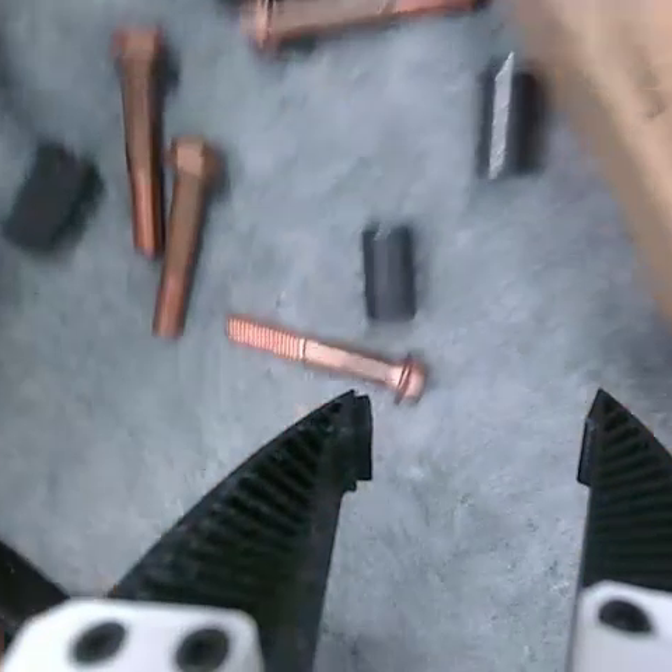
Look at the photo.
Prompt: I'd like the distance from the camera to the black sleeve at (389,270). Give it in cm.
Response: 22.3 cm.

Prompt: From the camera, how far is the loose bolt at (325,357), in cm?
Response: 23.4 cm.

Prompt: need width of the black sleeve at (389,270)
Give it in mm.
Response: 18 mm.

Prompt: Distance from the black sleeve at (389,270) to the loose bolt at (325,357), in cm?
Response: 4.1 cm.

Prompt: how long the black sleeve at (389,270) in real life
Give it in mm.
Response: 34 mm.

